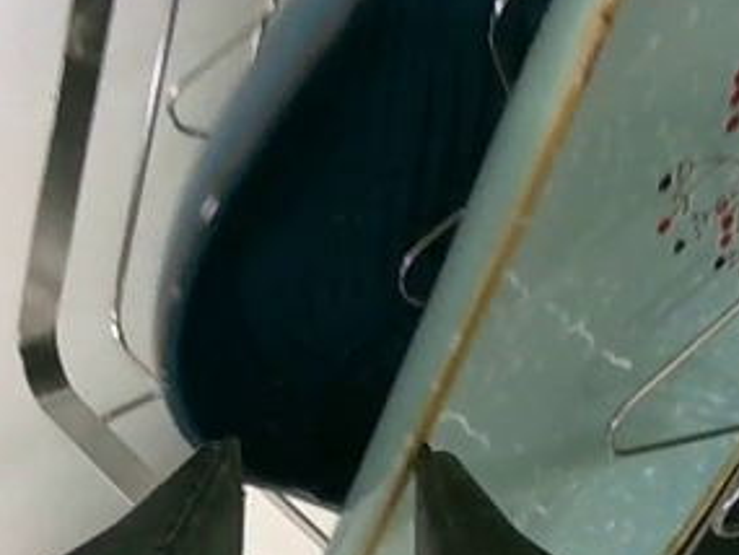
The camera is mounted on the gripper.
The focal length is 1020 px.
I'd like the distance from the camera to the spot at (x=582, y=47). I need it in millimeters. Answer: about 128 mm
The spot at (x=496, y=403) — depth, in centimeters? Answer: about 16.2 cm
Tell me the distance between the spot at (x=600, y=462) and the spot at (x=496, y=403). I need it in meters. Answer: about 0.048 m
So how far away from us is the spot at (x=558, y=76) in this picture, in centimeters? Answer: about 12.9 cm
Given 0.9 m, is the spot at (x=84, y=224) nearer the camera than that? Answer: yes
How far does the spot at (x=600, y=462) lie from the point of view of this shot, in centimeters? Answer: about 19.9 cm
